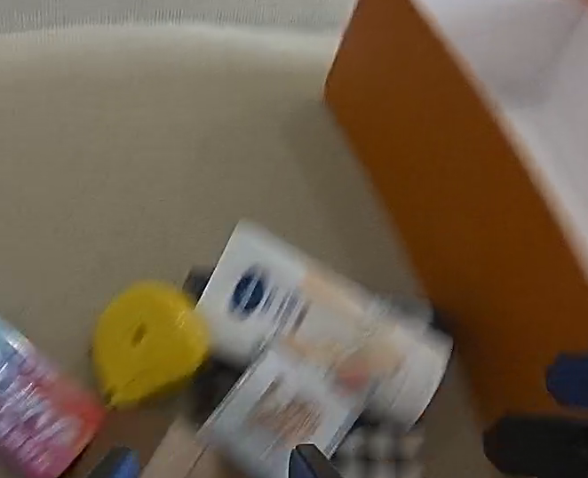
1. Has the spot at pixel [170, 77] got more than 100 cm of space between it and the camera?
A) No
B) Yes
A
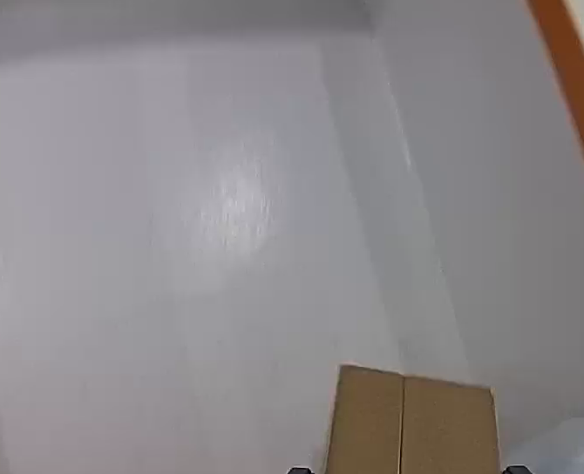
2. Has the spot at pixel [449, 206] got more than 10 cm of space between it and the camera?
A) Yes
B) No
A
